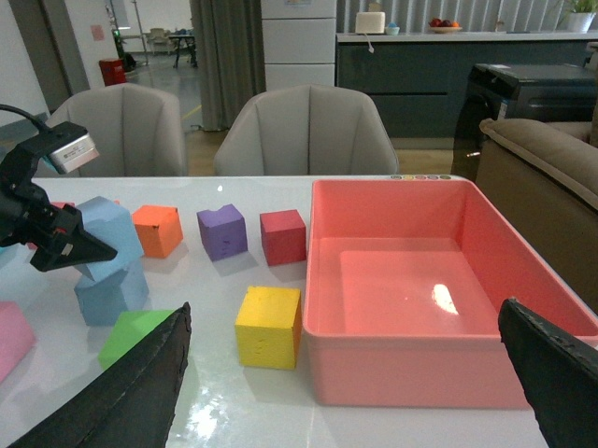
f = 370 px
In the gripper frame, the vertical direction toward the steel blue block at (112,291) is down.
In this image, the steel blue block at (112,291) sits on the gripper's left.
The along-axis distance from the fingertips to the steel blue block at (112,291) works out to 261 millimeters.
